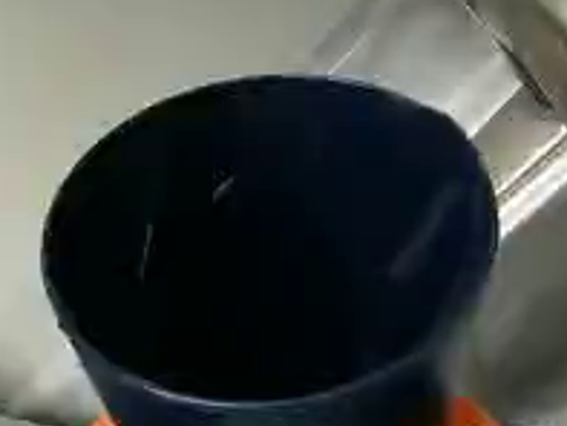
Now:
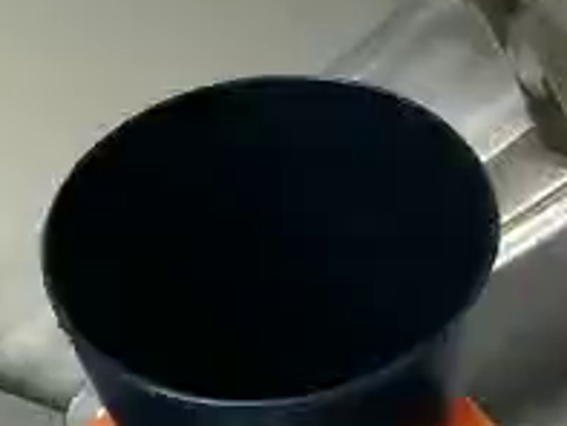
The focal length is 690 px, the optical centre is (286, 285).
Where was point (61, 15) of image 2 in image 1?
[38, 52]
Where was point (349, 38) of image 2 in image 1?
[325, 27]
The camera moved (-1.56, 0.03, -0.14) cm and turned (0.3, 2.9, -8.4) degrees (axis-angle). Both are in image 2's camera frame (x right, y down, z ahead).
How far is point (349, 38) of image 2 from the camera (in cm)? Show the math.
In image 1: (325, 27)
Lens distortion: small
Without the rotation = (325, 27) rotated by (-0.3, -2.9, 8.4) degrees = (327, 38)
Disparity in x = 327 - 349 = -22 px
Pixels from centre = 327 - 286 = 41 px
Depth = (focal length · move right - pixels from centre · move ahead) / disparity = (690 · (-1.56) - 41 · (-0.14)) / (-22) = (-1076.4 - (-5.74)) / (-22) = -1070.66 / (-22) = 48.7 cm
